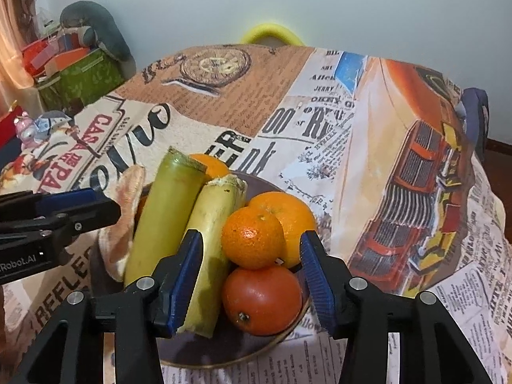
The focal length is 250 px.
I'm curious how wide the small orange is. [inches] Format: JSON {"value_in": 1.5}
Work out which of the red-orange fruit and the thinner stalk is closer to the camera. Format: JSON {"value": "red-orange fruit"}
Estimate the real-world distance between the thinner stalk seen at (213, 236) and the grey cushion seen at (99, 30). [inches] Format: JSON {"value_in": 60.4}
